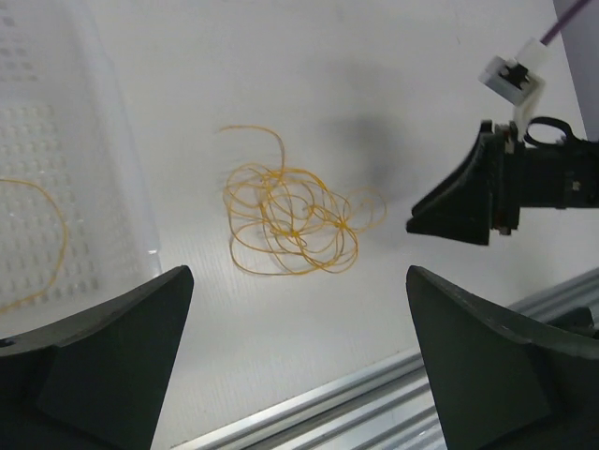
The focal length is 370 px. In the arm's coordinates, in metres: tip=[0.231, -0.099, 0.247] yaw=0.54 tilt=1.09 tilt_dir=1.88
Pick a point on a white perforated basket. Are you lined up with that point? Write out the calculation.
White perforated basket: pixel (65, 133)
Where the gripper would land, going straight down: (205, 282)
Offset right in the image ≈ -0.130 m
Offset up in the image ≈ 0.130 m
Image right, in the arm's axes = (cos(yaw), sin(yaw)) = (cos(0.54), sin(0.54)) = (0.858, 0.514)
Image up, in the arm's axes = (-sin(yaw), cos(yaw)) = (-0.514, 0.858)
Move = offset right * image right + offset up * image up = -0.130 * (0.858, 0.514) + 0.130 * (-0.514, 0.858) = (-0.178, 0.045) m
Target = tip + move = (0.231, -0.099) + (-0.178, 0.045) = (0.053, -0.054) m
Length of the move = sqrt((-0.178)^2 + 0.045^2) = 0.184 m
Lined up (within 0.02 m)? 0.184 >= 0.02, so no
